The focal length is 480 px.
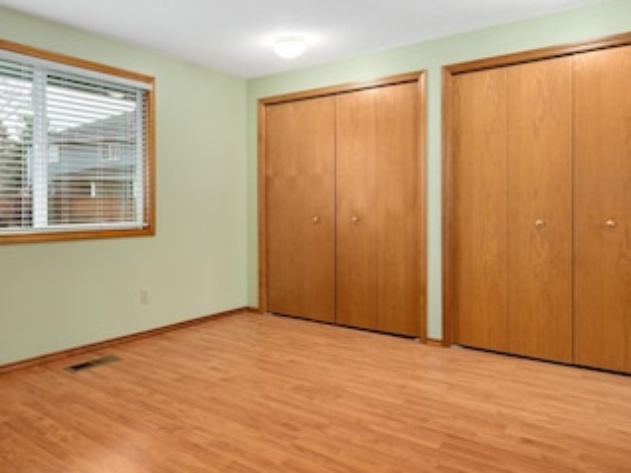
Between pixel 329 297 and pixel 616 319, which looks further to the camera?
pixel 329 297

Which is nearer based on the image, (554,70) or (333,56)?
(554,70)

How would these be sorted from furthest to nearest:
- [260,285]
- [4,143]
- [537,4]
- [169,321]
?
[260,285]
[169,321]
[537,4]
[4,143]

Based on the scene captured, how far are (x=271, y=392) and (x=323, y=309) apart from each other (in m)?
1.94

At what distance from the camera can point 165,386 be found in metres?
3.02

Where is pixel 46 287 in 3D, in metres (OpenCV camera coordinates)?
(-2.02, 0.38, 3.26)

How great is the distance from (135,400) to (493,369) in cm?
250

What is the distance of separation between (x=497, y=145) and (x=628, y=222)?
974 mm

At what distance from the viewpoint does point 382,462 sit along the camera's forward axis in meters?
2.31

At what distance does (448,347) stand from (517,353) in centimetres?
48

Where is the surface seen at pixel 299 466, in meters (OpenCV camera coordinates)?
(-0.10, 1.00, 2.20)

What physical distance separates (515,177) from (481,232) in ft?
1.61

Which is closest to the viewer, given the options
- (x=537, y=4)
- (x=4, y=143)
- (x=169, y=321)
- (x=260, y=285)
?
(x=4, y=143)

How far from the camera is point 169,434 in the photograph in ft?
7.87

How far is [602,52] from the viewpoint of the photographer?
3708 millimetres

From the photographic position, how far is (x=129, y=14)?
3.20m

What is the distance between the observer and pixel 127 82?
151 inches

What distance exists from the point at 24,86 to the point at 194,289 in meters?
2.42

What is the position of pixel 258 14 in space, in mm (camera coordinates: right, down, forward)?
(-447, -1627, 3386)

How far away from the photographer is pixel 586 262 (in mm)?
3838

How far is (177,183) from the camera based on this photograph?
437 cm

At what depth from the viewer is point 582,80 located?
3.76 meters

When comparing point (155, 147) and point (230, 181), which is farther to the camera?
point (230, 181)
